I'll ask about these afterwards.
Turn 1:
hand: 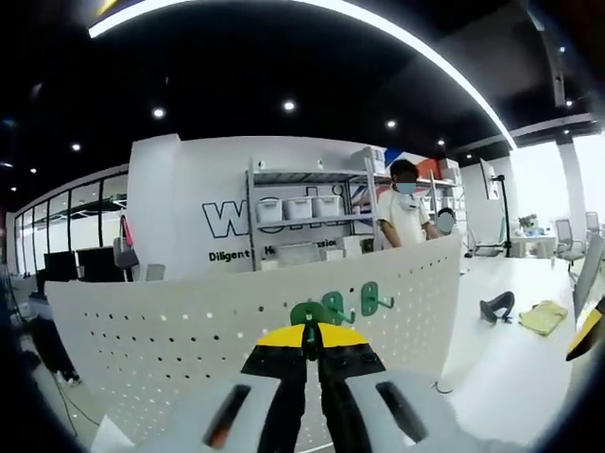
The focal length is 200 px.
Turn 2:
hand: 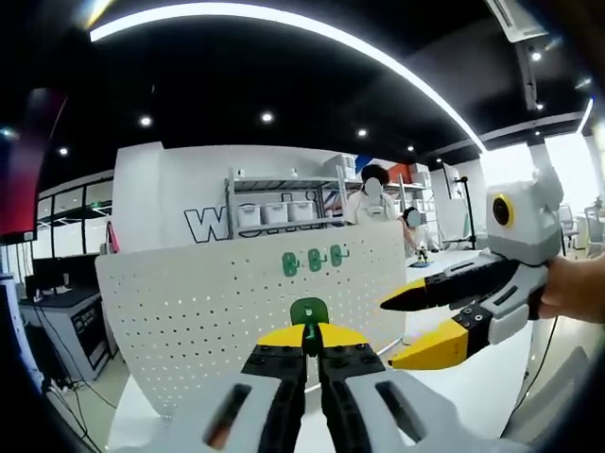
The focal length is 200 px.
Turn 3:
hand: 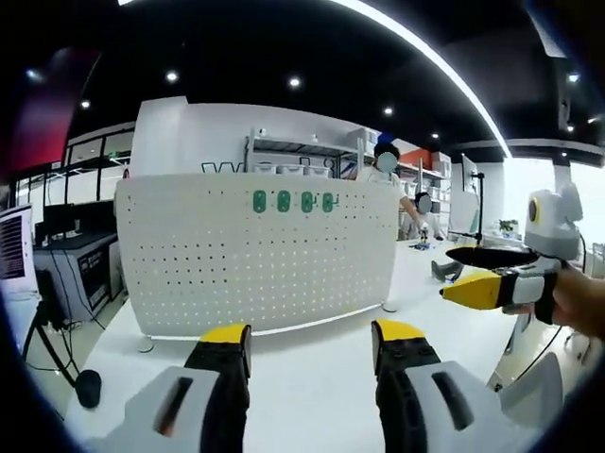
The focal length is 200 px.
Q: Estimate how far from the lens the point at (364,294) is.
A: 0.546 m
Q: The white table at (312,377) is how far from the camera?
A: 0.302 m
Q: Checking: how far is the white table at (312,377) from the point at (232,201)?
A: 0.375 m
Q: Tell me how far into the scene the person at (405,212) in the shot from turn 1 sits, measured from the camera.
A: 1.483 m
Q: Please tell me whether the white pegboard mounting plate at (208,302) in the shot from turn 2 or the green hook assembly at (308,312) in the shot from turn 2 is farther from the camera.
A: The white pegboard mounting plate
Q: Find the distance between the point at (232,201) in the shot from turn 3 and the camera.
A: 0.368 m
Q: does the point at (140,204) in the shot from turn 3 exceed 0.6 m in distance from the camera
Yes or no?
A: No
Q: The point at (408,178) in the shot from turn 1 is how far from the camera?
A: 1.490 m
